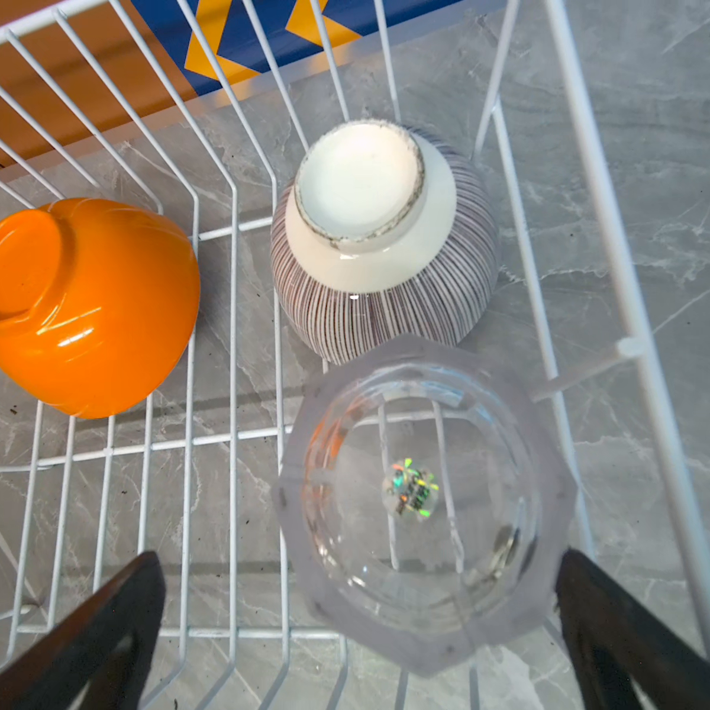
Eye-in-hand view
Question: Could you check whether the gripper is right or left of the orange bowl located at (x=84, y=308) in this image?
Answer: Right

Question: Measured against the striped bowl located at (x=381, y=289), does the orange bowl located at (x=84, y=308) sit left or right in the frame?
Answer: Left

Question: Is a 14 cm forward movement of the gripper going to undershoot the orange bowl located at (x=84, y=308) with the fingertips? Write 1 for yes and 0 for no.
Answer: 0

